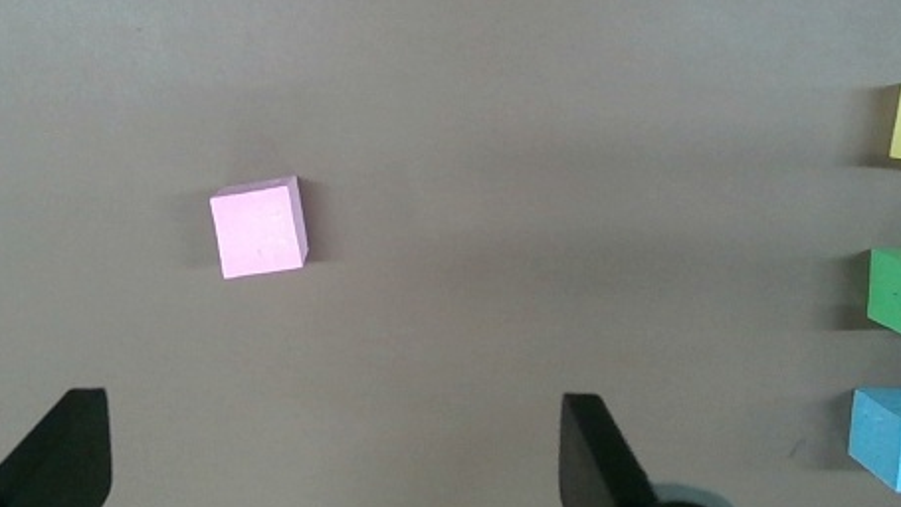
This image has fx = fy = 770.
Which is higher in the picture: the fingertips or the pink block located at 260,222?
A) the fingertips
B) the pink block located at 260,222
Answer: B
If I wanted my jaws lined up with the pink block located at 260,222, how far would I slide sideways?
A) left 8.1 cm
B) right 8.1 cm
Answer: A
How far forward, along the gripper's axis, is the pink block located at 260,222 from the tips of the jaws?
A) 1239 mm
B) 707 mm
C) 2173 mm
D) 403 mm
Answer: D
